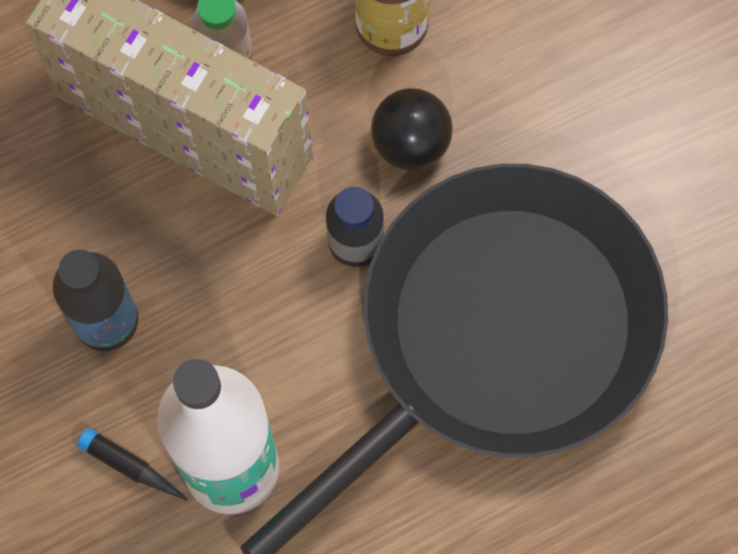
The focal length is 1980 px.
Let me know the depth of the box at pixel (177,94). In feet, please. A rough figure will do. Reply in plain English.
Somewhere near 5 feet.
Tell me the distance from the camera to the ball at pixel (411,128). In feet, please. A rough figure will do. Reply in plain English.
Approximately 5 feet.
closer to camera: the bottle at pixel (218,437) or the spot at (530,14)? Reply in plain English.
The bottle at pixel (218,437) is closer to the camera.
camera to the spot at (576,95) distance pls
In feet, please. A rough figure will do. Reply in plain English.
5 feet.
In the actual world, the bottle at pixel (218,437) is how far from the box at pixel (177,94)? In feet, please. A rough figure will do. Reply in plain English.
I'd say 1 foot.
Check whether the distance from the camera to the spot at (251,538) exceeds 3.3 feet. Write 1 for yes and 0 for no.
1
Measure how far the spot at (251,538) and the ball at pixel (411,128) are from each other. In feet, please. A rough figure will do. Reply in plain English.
The distance is about 1 foot.
